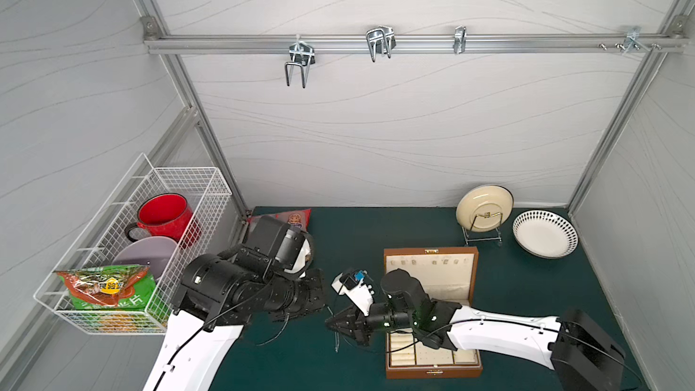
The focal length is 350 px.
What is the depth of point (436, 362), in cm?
82.6
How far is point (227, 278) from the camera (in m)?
0.383
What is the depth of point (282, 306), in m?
0.490
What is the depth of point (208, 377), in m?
0.393
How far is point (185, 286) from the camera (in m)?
0.386
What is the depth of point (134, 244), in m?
0.646
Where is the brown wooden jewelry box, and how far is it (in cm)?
(456, 271), 88.9 cm
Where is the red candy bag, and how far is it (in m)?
(300, 218), 1.142 m
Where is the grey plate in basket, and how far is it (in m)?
(152, 255), 0.632 m
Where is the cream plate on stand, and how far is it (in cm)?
(486, 208), 103.2 cm
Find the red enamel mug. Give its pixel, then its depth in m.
(169, 214), 0.664 m
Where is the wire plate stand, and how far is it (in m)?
(485, 227), 1.084 m
